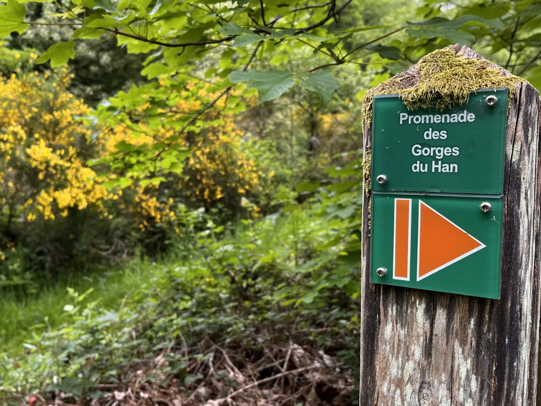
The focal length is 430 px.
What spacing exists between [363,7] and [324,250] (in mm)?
10154

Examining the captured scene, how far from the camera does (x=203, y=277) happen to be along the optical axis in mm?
3616

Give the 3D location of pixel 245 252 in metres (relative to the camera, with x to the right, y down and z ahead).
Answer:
(-0.22, 0.43, 3.75)

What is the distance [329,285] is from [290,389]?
79cm

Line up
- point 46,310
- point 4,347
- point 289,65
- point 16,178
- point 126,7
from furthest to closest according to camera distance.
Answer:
point 289,65
point 16,178
point 46,310
point 4,347
point 126,7

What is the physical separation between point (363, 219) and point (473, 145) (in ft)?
0.90

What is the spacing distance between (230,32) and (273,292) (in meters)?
2.68

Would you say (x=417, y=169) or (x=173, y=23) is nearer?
(x=417, y=169)

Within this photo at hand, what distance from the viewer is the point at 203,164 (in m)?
6.83

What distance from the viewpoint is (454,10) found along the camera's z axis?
2809 mm

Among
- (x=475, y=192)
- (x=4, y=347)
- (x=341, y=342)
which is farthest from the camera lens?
(x=4, y=347)

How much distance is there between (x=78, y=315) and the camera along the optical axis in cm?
417

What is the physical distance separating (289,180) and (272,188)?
81 cm

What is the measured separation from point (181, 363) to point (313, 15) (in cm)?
217

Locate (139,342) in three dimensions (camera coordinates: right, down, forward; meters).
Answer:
(-0.92, 0.99, 2.99)

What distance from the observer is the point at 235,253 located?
12.3ft

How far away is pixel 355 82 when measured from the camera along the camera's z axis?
31.8 ft

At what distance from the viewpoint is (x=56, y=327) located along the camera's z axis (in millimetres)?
3980

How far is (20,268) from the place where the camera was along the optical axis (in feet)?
16.1

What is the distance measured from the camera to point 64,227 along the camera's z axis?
17.1 feet

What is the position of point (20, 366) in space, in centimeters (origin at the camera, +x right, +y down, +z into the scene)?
(-176, 114, 291)

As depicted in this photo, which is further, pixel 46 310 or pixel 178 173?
pixel 46 310

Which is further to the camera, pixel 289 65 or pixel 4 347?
pixel 289 65
